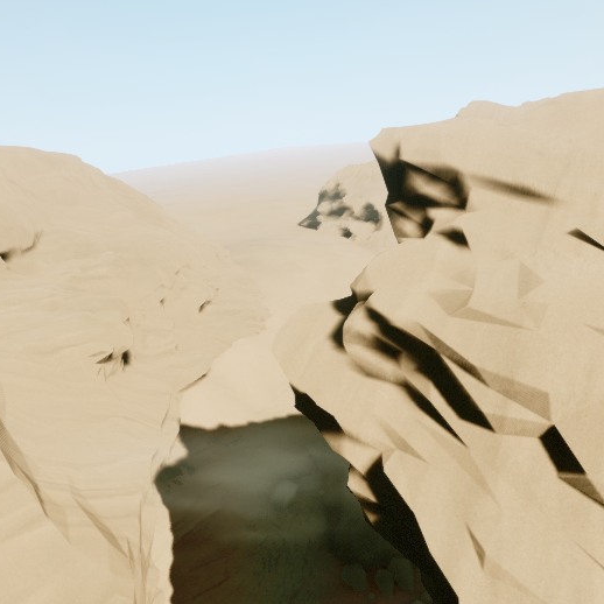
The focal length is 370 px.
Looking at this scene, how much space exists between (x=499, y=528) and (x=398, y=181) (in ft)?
20.5

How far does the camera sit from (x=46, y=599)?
27.3ft

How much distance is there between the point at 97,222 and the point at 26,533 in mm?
27969

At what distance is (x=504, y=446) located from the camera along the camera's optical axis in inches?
173

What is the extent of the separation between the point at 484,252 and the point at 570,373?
2.30 metres

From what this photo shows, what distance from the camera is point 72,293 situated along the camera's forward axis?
2222 centimetres

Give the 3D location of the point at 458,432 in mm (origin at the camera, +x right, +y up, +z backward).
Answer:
(1975, -1660, -4712)

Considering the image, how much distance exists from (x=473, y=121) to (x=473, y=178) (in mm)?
1401

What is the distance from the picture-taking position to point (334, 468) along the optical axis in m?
22.1

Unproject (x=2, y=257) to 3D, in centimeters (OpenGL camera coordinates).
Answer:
(-1846, 271, -2244)

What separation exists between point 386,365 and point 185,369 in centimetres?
2473

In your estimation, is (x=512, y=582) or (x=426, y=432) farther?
(x=426, y=432)

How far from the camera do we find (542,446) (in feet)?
13.9

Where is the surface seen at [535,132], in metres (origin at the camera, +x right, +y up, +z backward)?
(4.21, 3.04, -7.16)

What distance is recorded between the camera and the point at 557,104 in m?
7.80

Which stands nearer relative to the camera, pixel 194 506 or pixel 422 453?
pixel 422 453

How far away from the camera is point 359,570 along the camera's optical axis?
16.1 m

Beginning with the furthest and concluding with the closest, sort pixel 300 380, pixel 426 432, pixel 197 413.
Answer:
pixel 197 413, pixel 300 380, pixel 426 432

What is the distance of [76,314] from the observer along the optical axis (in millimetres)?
19405

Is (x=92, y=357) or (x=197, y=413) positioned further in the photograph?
(x=197, y=413)

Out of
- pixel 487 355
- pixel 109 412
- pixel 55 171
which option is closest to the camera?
pixel 487 355

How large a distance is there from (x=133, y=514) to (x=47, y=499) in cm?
350

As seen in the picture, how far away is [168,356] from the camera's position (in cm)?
2770
